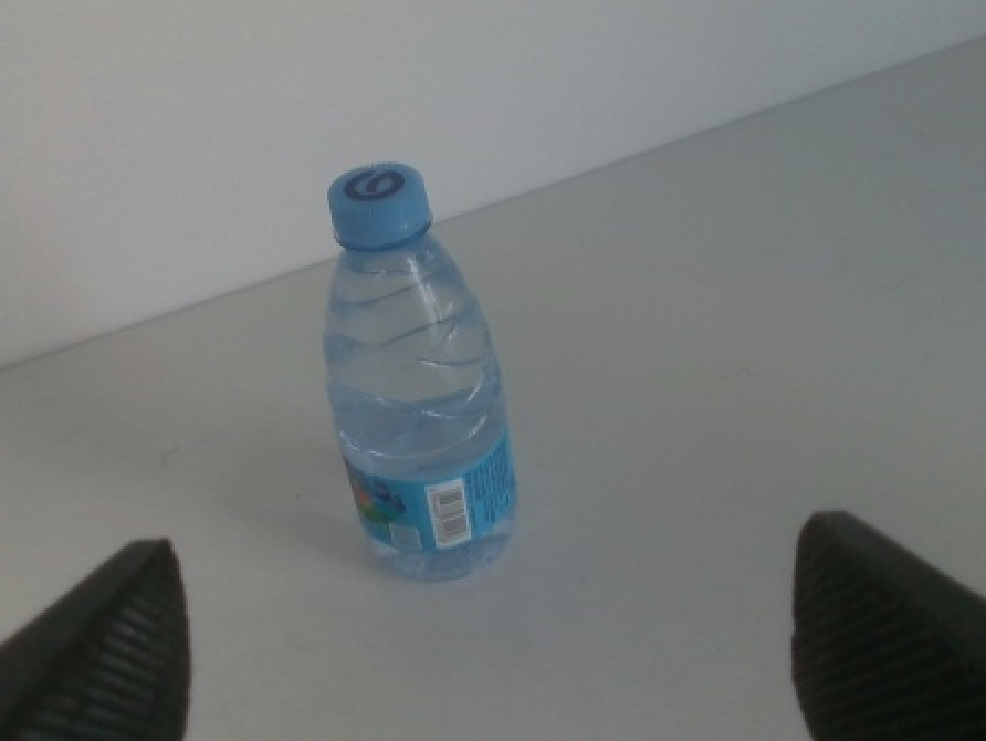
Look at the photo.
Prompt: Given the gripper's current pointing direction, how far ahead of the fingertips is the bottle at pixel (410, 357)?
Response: 8.4 inches.

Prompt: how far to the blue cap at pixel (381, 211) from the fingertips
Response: 8.4 inches.

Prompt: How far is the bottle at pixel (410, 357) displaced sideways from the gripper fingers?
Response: 0.9 inches left.

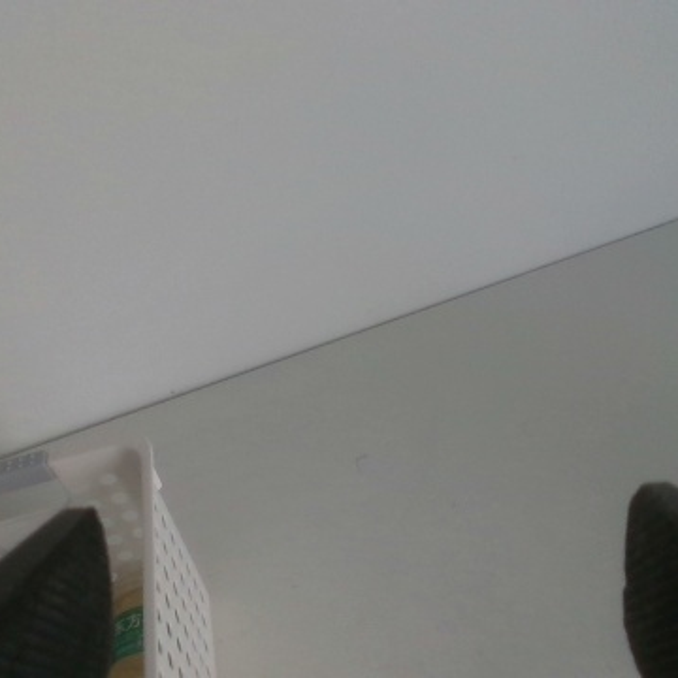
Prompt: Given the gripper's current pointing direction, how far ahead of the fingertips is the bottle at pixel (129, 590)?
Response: 12.7 inches.

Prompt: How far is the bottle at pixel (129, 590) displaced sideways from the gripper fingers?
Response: 5.4 inches left.

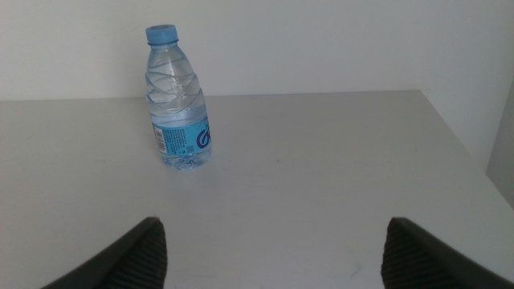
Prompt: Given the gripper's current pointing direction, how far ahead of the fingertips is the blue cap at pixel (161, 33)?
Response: 11.0 inches.

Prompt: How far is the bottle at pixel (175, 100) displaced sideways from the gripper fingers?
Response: 3.7 inches left.

